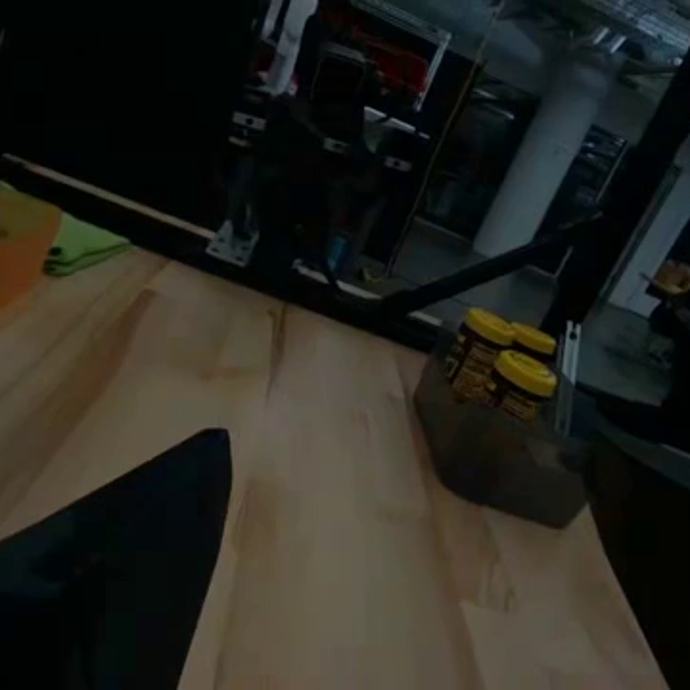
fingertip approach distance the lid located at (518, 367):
35.5cm
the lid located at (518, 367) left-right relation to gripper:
Right
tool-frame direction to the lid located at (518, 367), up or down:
Down
